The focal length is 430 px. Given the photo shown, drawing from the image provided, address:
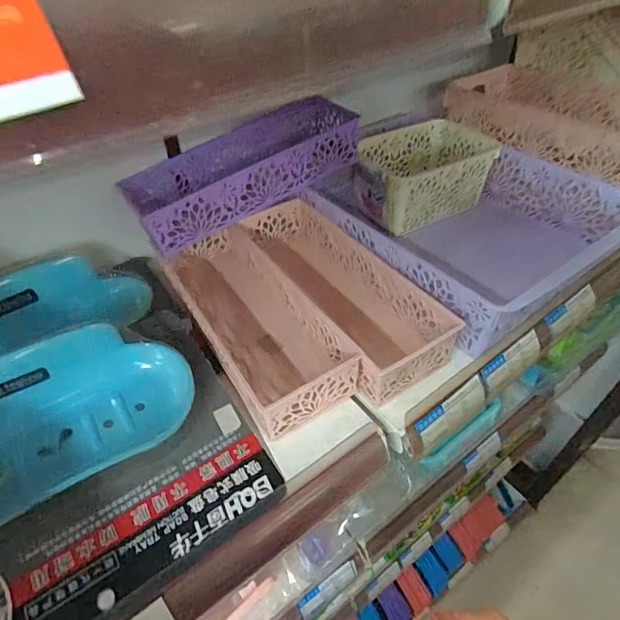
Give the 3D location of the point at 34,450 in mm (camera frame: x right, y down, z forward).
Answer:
(-205, 104, 317)

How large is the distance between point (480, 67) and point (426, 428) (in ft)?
1.71

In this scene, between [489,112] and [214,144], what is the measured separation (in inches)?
13.50

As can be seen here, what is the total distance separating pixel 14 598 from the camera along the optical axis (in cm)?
25.9

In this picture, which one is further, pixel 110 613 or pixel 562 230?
pixel 562 230

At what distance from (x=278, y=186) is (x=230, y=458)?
27.6 centimetres

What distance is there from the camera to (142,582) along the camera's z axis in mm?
269

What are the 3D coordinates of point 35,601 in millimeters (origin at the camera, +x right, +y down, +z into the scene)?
(-166, 177, 259)

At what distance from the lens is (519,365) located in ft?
1.28

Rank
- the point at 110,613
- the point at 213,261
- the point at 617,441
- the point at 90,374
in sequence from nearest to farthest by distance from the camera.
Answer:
the point at 110,613, the point at 90,374, the point at 213,261, the point at 617,441

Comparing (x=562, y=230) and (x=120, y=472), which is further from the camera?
(x=562, y=230)

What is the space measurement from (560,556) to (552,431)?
0.43 m

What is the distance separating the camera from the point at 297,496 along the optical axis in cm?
31.6

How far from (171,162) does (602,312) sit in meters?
0.56

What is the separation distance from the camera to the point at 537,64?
0.56 m

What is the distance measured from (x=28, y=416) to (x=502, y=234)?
0.55 m

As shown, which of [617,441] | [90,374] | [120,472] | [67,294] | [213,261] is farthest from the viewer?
[617,441]

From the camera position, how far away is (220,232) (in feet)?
1.60

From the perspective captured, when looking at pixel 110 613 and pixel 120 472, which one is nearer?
pixel 110 613

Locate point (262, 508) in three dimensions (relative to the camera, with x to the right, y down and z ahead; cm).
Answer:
(-3.3, 14.0, 30.0)

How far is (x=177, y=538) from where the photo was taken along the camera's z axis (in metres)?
0.28

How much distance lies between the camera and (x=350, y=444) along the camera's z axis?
328 millimetres

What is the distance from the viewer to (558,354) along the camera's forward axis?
61.6 cm
